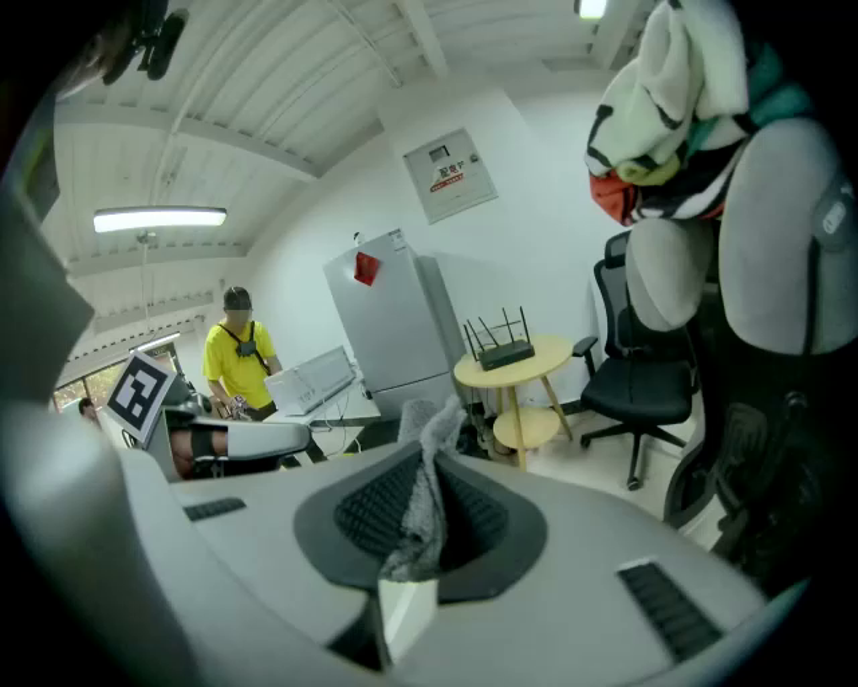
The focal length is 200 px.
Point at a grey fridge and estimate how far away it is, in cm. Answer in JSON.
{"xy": [400, 325], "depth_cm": 112.2}
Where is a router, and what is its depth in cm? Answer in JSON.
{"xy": [502, 354], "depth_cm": 90.2}
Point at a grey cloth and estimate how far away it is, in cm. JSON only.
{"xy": [431, 423], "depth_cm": 11.4}
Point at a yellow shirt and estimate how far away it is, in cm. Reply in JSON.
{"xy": [243, 376], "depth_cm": 121.2}
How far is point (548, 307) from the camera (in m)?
1.197
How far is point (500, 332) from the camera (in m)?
1.302
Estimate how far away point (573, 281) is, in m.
1.109
